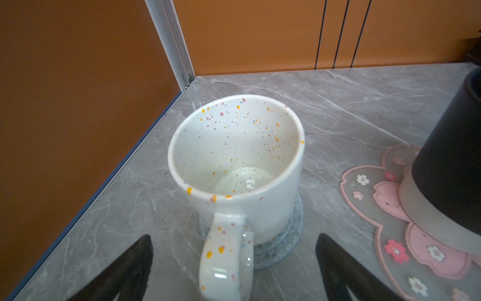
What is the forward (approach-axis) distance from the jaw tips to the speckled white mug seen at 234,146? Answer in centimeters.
around 9.7 centimetres
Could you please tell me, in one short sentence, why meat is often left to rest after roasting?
Resting helps the meat keep its juices when it is cut.
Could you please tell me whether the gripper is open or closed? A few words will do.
It is open.
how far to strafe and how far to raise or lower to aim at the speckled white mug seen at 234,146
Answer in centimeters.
0.2 centimetres to the right and 1.0 centimetres up
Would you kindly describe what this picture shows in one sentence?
A white mug with orange and yellow speckles sits on a round coaster on a grey surface, with dark gripper fingers in the foreground, a black and white object on a pink flower-patterned mat to the right, and orange-brown panels behind.
